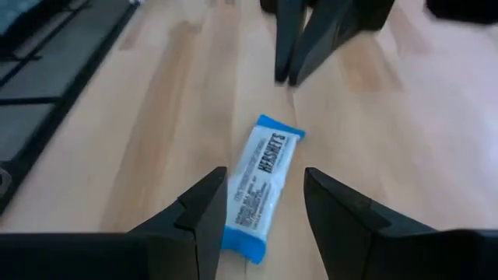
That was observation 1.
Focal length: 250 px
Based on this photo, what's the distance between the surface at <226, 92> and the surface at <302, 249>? Somewhere around 5.3 in.
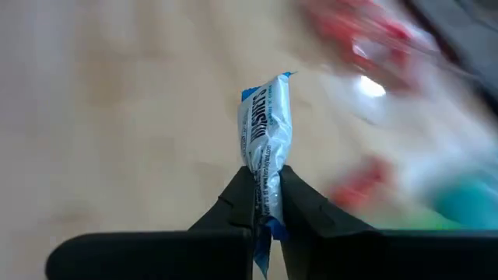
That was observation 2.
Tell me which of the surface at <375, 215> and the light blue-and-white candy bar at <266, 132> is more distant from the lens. It would be the surface at <375, 215>.
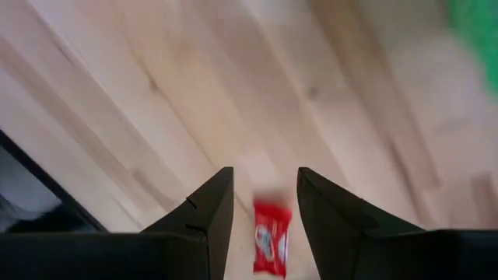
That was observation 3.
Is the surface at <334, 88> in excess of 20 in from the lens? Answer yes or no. no
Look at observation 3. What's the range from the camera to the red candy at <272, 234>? Around 8.9 in.
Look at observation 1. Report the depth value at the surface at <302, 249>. Close to 5.0 in.
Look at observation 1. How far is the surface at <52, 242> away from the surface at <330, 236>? Best guess: 2.9 in.
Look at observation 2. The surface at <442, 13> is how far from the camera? I'd say 16.0 in.
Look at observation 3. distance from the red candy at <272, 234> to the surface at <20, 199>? About 12.2 in, straight-line.
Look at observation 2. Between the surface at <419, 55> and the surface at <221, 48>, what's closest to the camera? The surface at <221, 48> is nearer the lens.
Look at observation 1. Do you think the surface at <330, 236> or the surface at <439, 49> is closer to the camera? the surface at <330, 236>
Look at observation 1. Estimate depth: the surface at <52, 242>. 1.4 in from the camera.
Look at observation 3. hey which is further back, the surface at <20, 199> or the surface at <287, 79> The surface at <20, 199> sits farther back.
